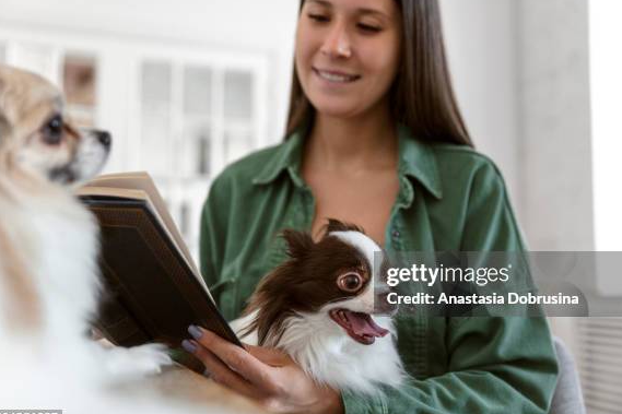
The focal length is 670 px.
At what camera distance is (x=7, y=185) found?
44 cm

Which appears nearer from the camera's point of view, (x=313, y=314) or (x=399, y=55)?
(x=313, y=314)

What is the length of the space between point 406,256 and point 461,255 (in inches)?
4.1

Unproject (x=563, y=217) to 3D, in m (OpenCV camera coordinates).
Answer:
(1.03, 0.04, 2.72)

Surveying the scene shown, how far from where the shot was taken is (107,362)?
0.48 m

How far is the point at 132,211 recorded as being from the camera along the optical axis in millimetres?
497

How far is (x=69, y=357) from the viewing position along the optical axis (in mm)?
447

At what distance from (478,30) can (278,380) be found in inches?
118

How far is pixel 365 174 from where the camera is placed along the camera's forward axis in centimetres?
84

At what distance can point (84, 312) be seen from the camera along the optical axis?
1.52ft

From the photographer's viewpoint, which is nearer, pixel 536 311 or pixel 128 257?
pixel 128 257

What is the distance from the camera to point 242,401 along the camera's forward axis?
0.51 meters

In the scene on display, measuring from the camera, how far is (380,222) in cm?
79

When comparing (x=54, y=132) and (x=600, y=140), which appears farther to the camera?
(x=600, y=140)

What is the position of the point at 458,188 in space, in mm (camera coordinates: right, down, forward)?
(184, -23, 836)

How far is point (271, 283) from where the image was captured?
662 mm

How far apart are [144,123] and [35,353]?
2573 millimetres

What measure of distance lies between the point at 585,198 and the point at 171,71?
73.7 inches

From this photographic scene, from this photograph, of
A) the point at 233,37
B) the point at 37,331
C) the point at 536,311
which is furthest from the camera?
the point at 233,37

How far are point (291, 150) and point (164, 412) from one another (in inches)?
20.0

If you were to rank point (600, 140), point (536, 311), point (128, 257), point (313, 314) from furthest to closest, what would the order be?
point (600, 140) > point (536, 311) > point (313, 314) > point (128, 257)

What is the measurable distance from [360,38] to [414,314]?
33 cm

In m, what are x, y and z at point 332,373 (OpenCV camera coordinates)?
(0.02, 0.15, 0.61)
